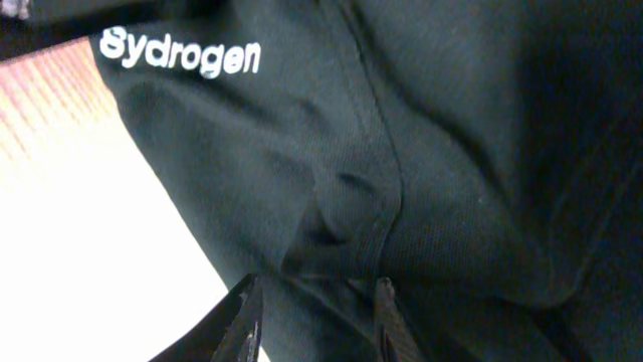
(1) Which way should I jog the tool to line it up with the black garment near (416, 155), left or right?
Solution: It's right for the black garment near (416, 155).
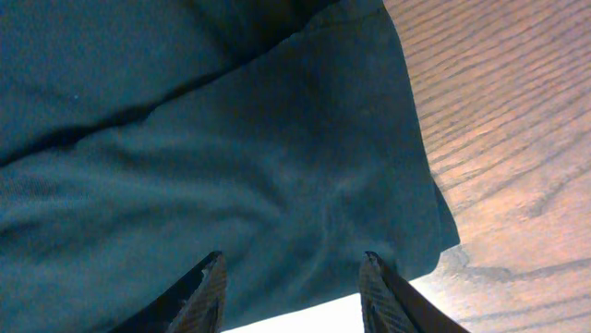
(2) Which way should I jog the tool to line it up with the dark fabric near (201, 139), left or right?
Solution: It's left for the dark fabric near (201, 139).
